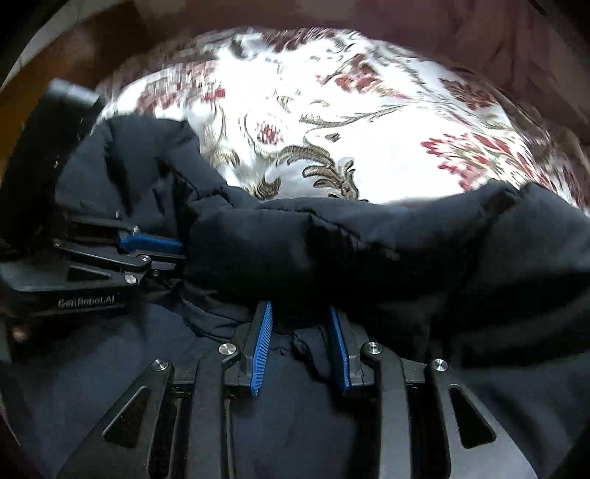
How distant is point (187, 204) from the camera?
0.441ft

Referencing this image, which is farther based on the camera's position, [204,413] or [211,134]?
[211,134]

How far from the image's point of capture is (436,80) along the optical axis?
291 millimetres

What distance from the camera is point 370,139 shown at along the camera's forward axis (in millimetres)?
158

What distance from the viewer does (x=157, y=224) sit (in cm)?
14.0

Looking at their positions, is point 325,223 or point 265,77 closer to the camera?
point 325,223

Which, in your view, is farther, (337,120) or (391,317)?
(337,120)

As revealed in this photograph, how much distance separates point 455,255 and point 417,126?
137 millimetres

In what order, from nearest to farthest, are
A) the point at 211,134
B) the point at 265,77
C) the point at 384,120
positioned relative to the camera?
the point at 384,120 → the point at 211,134 → the point at 265,77

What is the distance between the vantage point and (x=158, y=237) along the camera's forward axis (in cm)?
13.5

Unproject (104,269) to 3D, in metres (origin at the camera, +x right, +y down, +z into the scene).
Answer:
(-0.096, 0.010, 0.084)

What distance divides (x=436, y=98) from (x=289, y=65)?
0.801 feet

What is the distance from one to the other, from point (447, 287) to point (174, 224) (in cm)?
16.5

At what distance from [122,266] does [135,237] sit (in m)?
0.03

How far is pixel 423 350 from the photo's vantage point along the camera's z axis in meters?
0.08

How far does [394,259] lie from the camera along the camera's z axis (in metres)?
0.08

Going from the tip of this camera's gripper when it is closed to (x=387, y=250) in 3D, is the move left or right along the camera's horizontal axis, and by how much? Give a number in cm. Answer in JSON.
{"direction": "right", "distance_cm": 3.4}

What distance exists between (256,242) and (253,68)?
0.961ft

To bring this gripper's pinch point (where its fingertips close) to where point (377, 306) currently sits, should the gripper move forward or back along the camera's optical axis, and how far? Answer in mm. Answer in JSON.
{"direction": "back", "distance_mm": 36}

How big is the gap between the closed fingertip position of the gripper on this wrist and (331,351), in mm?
43

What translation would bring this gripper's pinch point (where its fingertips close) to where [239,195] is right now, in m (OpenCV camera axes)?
(-0.036, -0.070, 0.007)

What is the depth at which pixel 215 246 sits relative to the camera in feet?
0.37

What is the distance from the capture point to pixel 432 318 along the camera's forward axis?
0.08 meters

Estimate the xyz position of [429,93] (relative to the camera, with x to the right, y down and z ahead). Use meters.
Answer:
(0.225, -0.264, 0.266)

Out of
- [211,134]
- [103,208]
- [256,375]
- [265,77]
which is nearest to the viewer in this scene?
[256,375]

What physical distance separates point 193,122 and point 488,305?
0.913 feet

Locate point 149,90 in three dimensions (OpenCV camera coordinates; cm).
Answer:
(-21.8, -23.7, 22.1)
